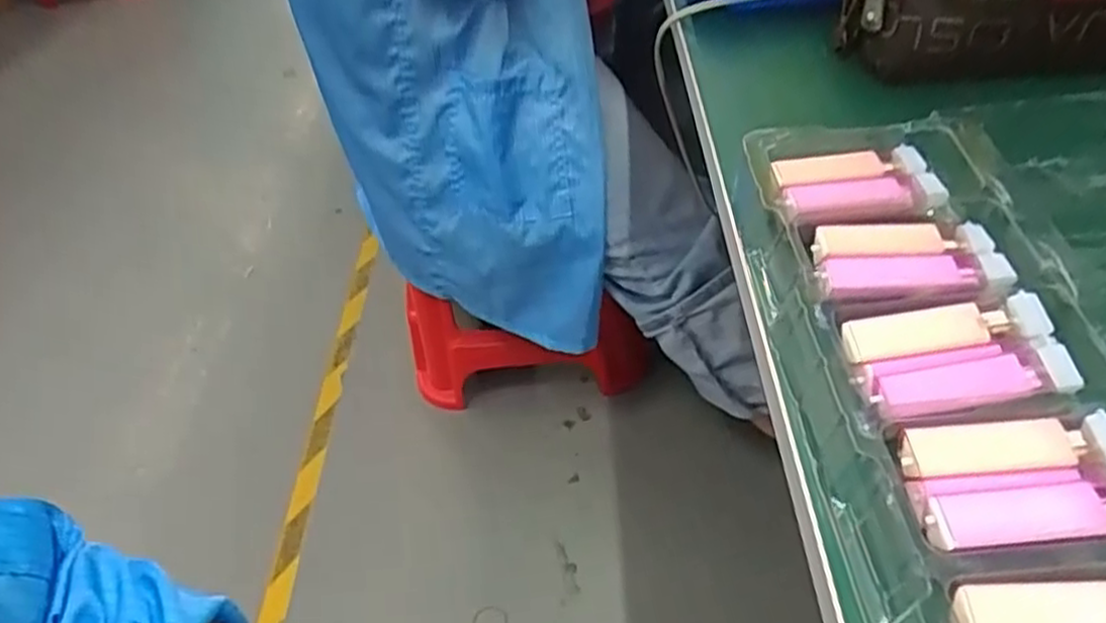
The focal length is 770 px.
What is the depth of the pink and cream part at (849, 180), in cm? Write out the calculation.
Edge pixels: (776, 203), (941, 181)
Actual size ≈ 7.5 cm
Apparent size = √((941 - 776)² + (203 - 181)²) = 166 px
Depth = focal length · actual size / apparent size = 770 · 7.5 / 166 = 34.8 cm
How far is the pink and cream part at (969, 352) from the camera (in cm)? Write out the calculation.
Edge pixels: (851, 380), (1064, 346)
Actual size ≈ 7.7 cm
Apparent size = √((1064 - 851)² + (380 - 346)²) = 216 px
Depth = focal length · actual size / apparent size = 770 · 7.7 / 216 = 27.4 cm
